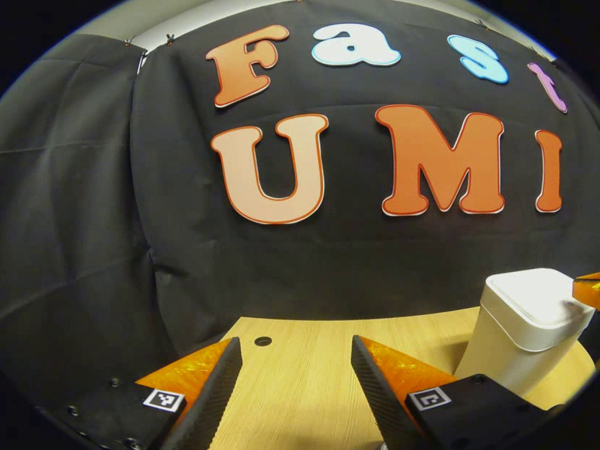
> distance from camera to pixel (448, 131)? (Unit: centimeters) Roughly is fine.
49
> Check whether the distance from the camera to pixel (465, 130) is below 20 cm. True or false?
False
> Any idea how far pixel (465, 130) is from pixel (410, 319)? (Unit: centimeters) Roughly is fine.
69
